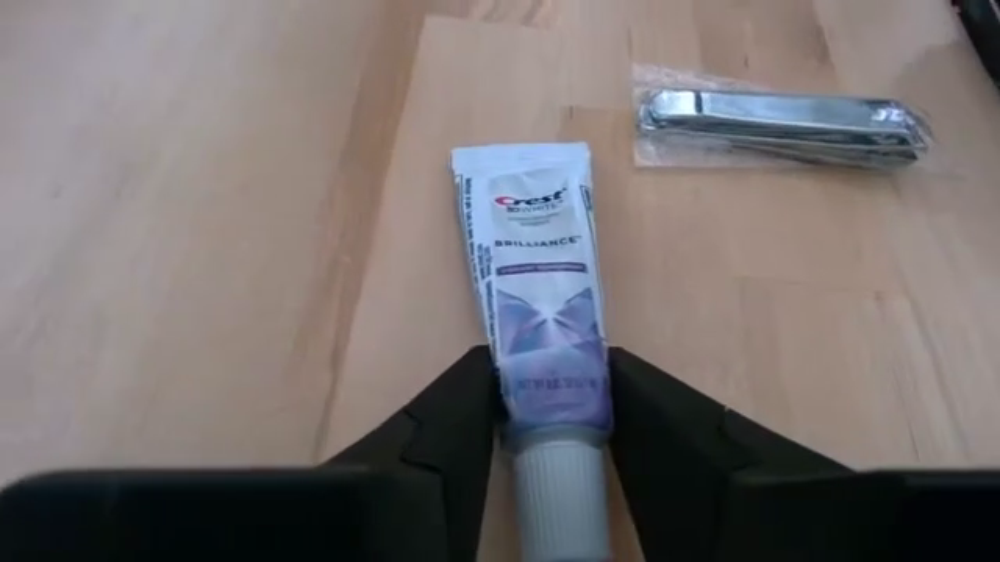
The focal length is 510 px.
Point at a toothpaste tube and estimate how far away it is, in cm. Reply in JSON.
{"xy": [522, 181], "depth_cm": 12.5}
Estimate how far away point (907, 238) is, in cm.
14.3
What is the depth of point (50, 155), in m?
0.13
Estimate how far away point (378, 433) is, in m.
0.07
